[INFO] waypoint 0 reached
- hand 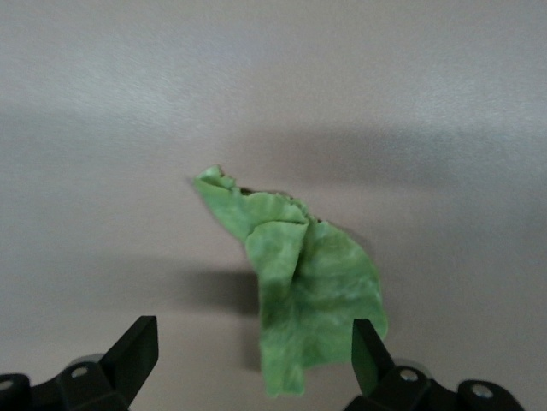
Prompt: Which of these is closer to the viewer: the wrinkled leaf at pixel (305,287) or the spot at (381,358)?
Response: the spot at (381,358)

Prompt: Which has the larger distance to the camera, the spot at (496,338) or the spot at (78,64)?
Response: the spot at (496,338)

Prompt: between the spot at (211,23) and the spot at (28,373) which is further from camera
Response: the spot at (28,373)

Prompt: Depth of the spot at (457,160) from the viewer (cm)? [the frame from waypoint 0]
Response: about 18.7 cm

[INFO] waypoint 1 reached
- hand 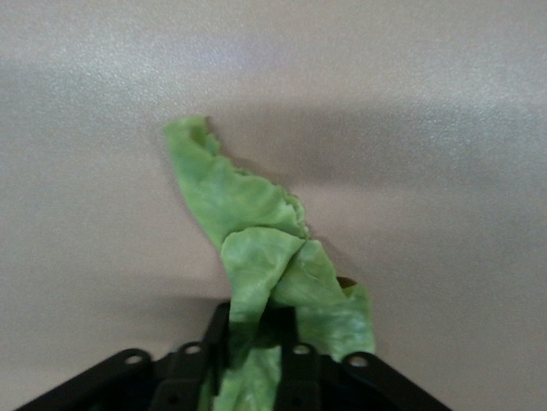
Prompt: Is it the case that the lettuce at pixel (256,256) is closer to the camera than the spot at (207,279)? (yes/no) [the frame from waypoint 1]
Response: yes

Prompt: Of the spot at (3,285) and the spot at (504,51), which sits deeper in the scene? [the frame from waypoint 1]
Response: the spot at (3,285)

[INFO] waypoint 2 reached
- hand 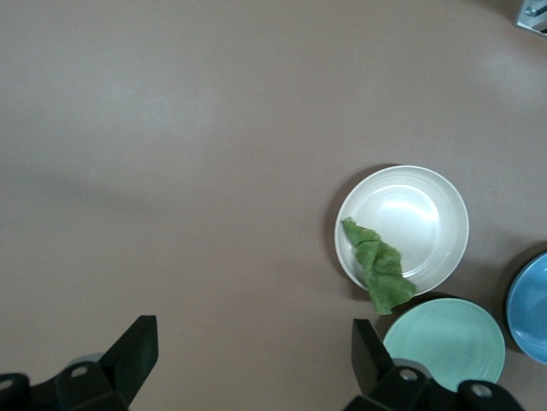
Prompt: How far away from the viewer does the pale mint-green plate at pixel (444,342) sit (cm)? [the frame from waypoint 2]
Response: about 52.9 cm

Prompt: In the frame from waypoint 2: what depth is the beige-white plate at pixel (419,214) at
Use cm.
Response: about 49.7 cm

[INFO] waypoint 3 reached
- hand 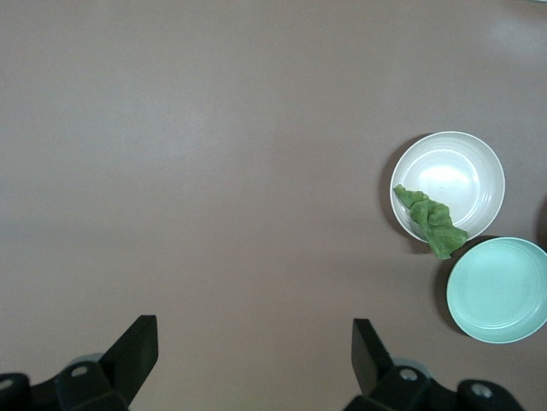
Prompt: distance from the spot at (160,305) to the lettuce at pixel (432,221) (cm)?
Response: about 51.9 cm

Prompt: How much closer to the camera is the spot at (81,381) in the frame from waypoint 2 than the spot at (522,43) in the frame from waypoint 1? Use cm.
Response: 2.6 cm

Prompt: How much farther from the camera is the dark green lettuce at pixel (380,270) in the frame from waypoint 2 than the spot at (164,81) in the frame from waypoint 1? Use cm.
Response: 36.1 cm

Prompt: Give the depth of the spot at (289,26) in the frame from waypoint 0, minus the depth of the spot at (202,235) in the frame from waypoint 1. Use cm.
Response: 2.4 cm

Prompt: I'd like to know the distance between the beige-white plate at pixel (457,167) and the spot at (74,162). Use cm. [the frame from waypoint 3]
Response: about 68.9 cm

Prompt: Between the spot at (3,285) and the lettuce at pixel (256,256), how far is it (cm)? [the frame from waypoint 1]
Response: about 12.2 cm

